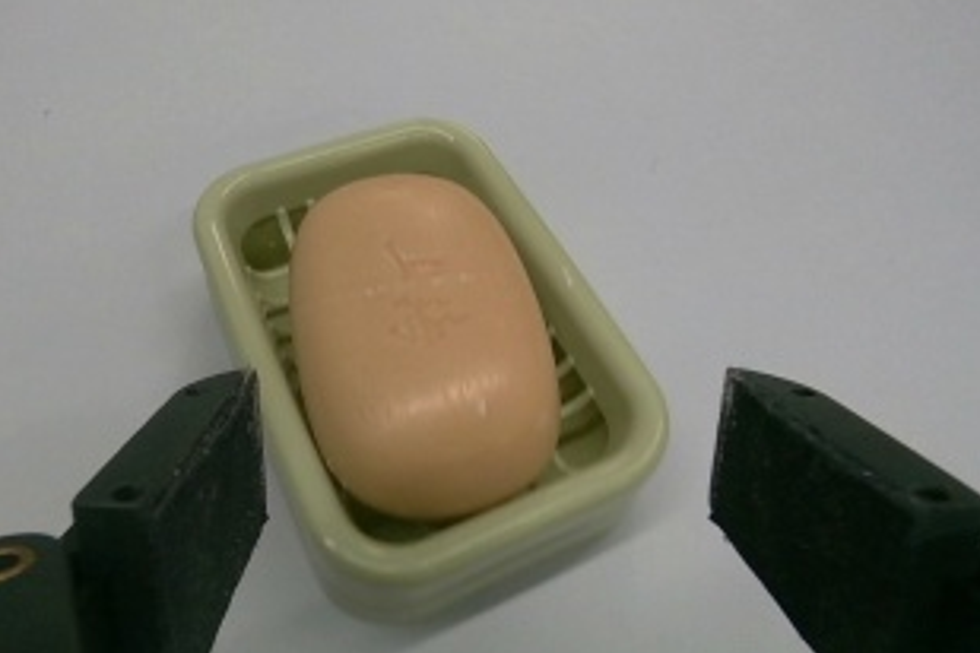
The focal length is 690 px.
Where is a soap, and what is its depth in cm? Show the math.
Position in the image: (423, 340)
Edge pixels: (300, 370), (543, 322)
Size in the image = sqrt((543 - 300)^2 + (370 - 322)^2) = 248 px
Real size ≈ 5.4 cm
Depth = focal length * real size / size in the image = 690 * 5.4 / 248 = 15.0 cm
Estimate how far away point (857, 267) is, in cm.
21.6
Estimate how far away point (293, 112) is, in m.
0.244
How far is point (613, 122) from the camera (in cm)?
24.7
